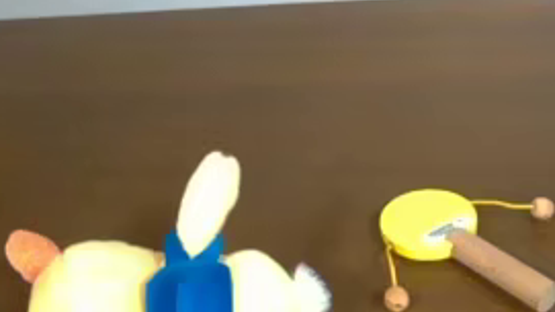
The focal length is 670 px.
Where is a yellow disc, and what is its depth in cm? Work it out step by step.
Pixel: (416, 220)
Edges: (379, 224), (476, 224)
Size in the image = 476 - 379 = 97 px
True size ~ 4.9 cm
Distance = focal length * true size / size in the image = 670 * 4.9 / 97 = 33.8 cm
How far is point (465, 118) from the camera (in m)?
0.438
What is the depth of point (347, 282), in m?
0.333
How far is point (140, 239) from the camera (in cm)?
37.9
